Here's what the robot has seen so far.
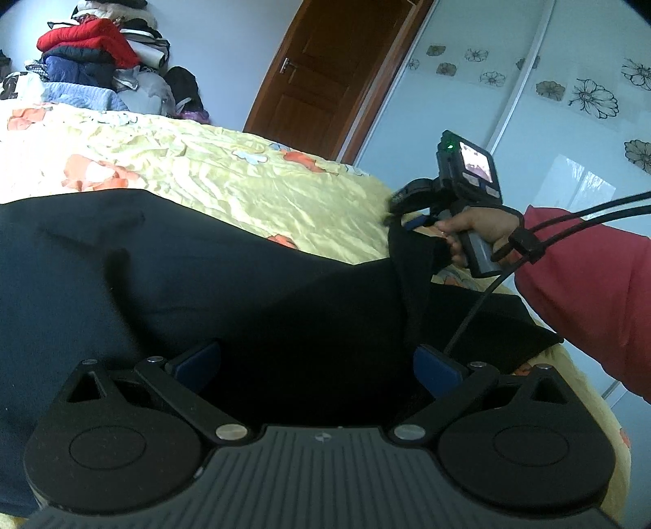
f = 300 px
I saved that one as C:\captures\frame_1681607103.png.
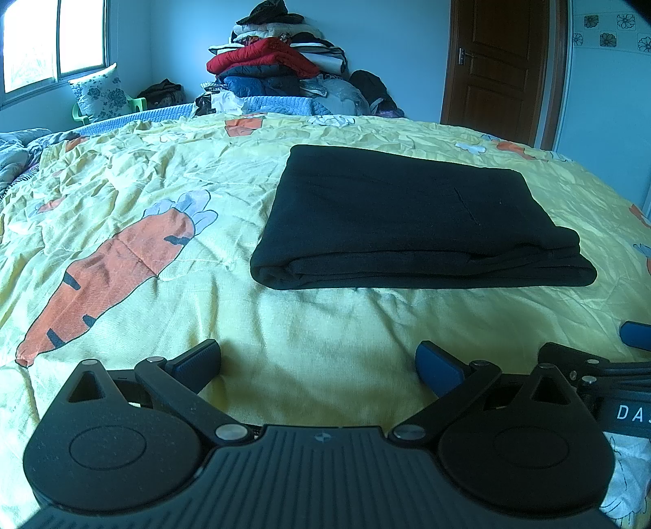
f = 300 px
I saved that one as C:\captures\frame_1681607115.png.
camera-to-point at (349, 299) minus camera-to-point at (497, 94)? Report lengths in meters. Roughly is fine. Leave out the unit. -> -1.76
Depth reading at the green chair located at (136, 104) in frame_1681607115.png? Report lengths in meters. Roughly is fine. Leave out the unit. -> 1.71
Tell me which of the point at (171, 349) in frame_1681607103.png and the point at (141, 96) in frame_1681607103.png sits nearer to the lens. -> point at (171, 349) in frame_1681607103.png
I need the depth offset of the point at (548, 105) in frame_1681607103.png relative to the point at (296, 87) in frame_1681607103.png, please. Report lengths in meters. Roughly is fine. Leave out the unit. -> -1.57
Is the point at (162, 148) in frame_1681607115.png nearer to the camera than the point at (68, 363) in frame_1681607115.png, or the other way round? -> point at (68, 363) in frame_1681607115.png
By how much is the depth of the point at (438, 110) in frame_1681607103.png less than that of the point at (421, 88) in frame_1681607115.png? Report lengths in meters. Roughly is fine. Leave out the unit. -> 0.99
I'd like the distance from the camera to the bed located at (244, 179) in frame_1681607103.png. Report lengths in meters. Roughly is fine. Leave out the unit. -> 0.38
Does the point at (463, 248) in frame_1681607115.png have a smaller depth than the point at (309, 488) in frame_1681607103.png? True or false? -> false
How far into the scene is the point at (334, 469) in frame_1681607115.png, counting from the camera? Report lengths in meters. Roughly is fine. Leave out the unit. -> 0.05
